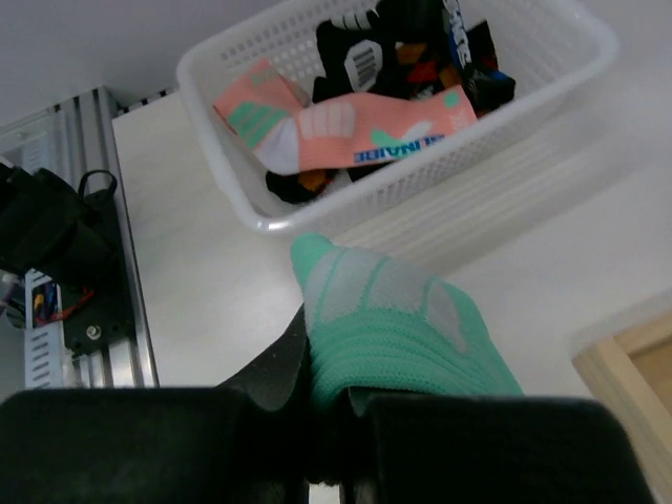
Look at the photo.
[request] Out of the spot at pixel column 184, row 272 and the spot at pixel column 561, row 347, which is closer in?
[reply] the spot at pixel column 561, row 347
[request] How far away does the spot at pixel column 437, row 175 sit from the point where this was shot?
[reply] ~39.8cm
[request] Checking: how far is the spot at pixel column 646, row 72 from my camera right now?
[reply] ~44.1cm
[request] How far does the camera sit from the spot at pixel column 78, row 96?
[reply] ~60.2cm
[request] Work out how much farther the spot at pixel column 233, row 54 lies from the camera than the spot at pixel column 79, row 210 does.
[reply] ~6.3cm
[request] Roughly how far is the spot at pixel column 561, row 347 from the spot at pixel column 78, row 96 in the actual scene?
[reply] ~69.9cm
